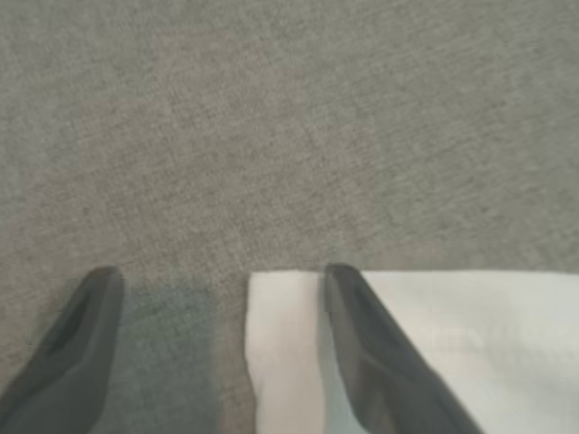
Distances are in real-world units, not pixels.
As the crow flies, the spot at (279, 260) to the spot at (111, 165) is 4.4 cm.
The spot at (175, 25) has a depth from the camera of 13.2 cm.
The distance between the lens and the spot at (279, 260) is 11.5 cm.
